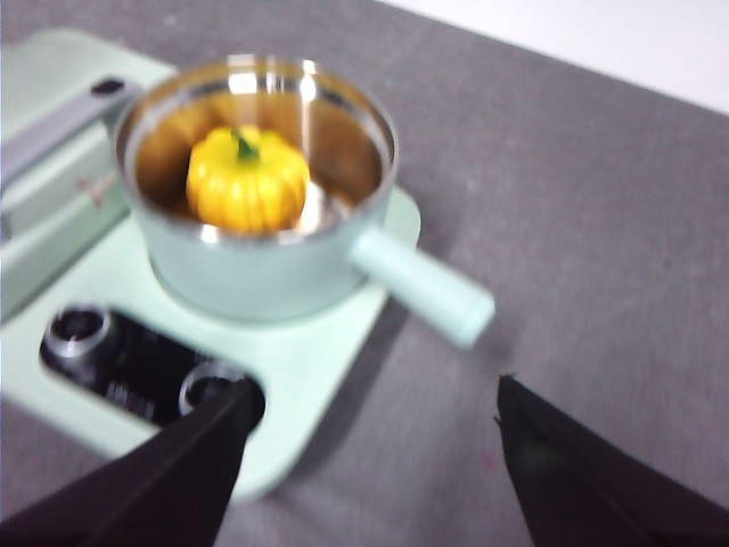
Operator: What move in the gripper's own frame would carry the fingertips to the pumpkin seen at <247, 178>?
Robot: 80 mm to the left; 10 mm up; 219 mm forward
